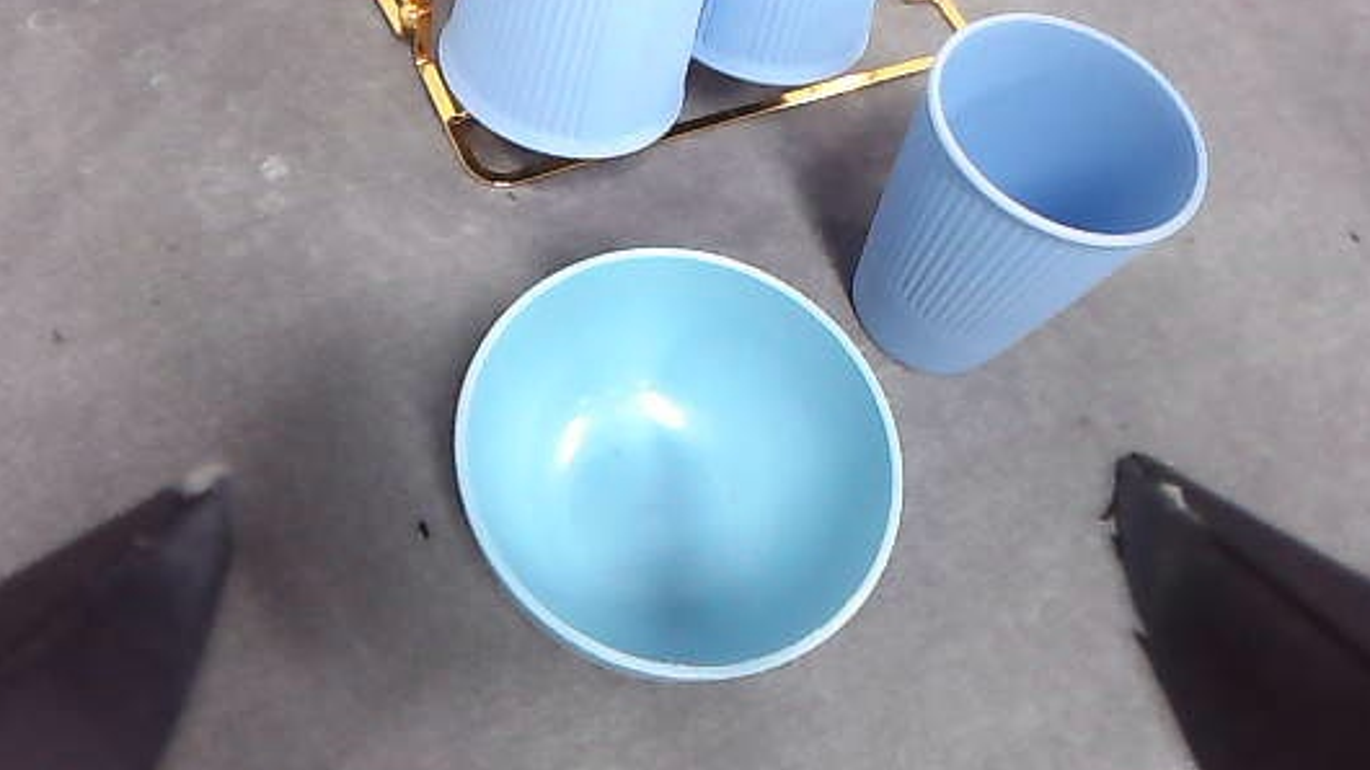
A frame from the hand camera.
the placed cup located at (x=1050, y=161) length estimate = 11.7 cm.
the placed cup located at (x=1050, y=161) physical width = 7.7 cm.
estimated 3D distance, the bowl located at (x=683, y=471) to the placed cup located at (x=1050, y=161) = 15.8 cm.
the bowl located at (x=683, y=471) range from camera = 35.7 cm.
